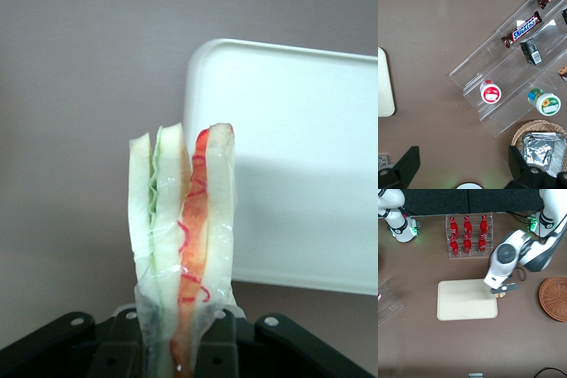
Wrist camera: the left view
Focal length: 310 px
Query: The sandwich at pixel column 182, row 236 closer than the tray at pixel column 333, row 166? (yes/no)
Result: Yes.
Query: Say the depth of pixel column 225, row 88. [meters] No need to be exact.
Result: 0.32
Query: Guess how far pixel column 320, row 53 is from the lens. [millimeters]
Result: 302
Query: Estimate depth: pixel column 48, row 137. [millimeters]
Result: 355
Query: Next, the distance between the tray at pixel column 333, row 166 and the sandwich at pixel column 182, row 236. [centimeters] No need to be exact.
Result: 27
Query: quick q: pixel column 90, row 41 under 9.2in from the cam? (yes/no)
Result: No.
